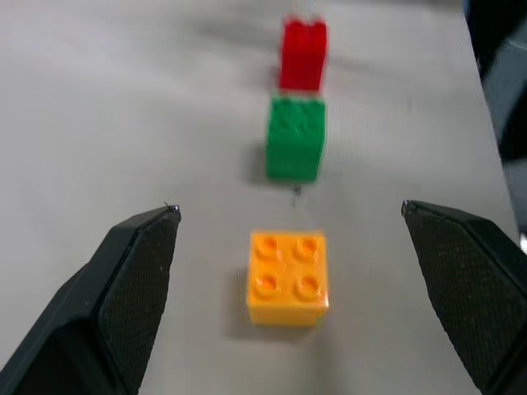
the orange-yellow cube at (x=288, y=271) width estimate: 3.0 centimetres.
